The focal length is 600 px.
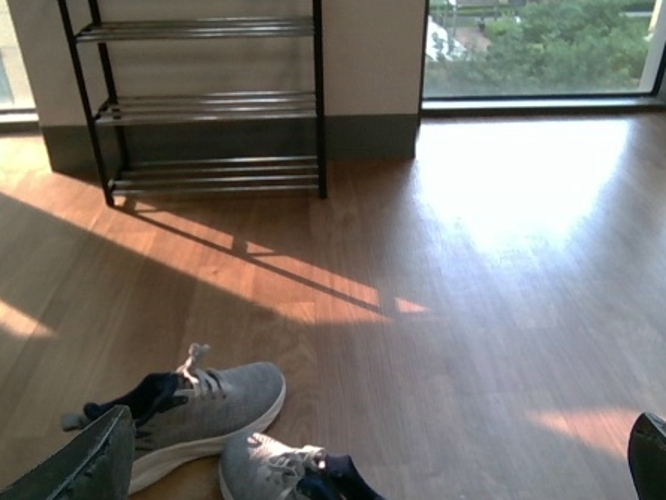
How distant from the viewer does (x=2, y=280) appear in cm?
102.4

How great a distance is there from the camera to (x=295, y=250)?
1102 mm

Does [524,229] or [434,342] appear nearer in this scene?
[434,342]

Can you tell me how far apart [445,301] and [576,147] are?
822mm

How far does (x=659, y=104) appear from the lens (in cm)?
177.7

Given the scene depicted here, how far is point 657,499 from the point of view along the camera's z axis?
0.088 m

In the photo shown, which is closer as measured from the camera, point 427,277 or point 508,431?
point 508,431

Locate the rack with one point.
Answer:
(192, 62)

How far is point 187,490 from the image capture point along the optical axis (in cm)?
64.3

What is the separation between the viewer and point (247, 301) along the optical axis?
0.955 m

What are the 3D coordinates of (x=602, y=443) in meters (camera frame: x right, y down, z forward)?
(0.321, 0.231, 0.690)

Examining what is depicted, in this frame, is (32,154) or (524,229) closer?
(524,229)

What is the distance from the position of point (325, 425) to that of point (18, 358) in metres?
0.458

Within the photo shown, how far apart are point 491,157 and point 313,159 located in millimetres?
441

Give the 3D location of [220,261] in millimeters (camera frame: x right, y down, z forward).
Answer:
(-201, 21, 1073)

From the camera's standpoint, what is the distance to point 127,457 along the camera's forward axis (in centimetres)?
9.4

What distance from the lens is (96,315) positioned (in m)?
0.930

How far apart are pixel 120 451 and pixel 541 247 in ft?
3.576
